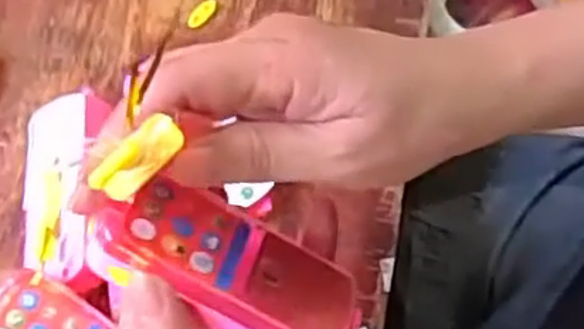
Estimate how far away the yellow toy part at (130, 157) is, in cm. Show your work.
Edges: (93, 192), (171, 116)
Physical size: about 3.3 cm
Size in pixels = sqrt((171 - 93)^2 + (192 - 116)^2) = 109 px
Focal length: about 870 px
Distance from the camera = focal length * physical size / size in pixels = 870 * 3.3 / 109 = 26.3 cm
